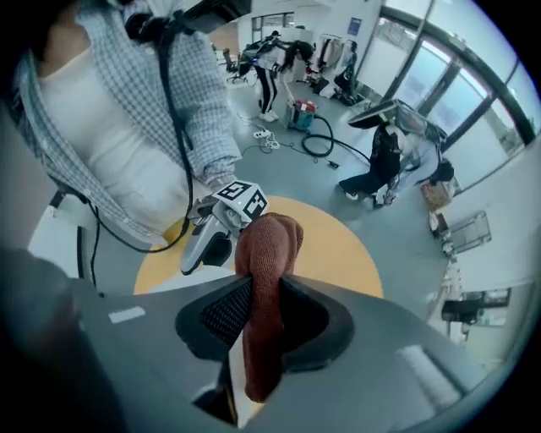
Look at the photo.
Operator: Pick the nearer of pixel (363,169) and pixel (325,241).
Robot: pixel (325,241)
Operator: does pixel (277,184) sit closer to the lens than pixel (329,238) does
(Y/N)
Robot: N
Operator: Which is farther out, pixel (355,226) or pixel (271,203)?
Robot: pixel (355,226)
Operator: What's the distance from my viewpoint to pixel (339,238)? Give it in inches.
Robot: 17.5
